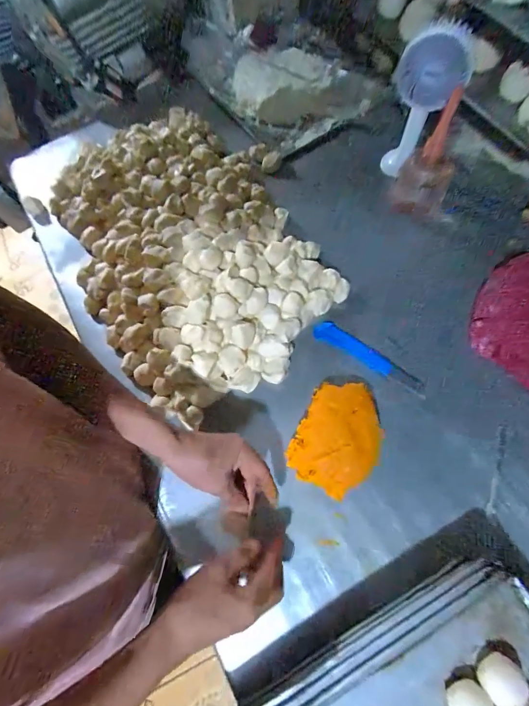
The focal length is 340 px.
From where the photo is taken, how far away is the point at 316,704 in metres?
0.340

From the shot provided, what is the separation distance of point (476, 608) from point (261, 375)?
381 mm

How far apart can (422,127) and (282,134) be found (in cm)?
31.3

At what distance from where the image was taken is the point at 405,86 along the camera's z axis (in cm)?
61.7

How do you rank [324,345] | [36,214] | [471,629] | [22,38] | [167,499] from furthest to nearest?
1. [22,38]
2. [36,214]
3. [324,345]
4. [167,499]
5. [471,629]

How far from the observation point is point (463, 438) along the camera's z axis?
501 millimetres

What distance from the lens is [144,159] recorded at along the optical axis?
698 mm

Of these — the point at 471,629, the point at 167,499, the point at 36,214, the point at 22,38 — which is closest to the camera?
the point at 471,629

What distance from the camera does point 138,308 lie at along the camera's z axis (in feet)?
1.857

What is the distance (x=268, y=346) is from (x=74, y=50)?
2.921ft

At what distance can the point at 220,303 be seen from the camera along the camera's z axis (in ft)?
1.766

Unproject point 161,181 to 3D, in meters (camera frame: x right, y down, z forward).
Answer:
(-0.196, -0.323, 0.657)

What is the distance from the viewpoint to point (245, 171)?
2.390 feet

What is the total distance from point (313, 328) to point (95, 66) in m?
0.868

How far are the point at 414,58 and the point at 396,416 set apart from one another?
0.558 m

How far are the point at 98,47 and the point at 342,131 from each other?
2.156 ft

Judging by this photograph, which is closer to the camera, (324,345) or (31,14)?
(324,345)

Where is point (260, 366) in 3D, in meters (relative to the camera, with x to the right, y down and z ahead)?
(-0.007, 0.022, 0.546)

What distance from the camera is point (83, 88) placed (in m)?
0.886

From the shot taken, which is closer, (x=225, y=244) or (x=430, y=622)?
(x=430, y=622)

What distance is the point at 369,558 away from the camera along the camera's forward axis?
461 millimetres

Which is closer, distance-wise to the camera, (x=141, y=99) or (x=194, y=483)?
(x=194, y=483)

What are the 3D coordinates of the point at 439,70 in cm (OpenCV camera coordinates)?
(27.3, -44.0, 55.4)
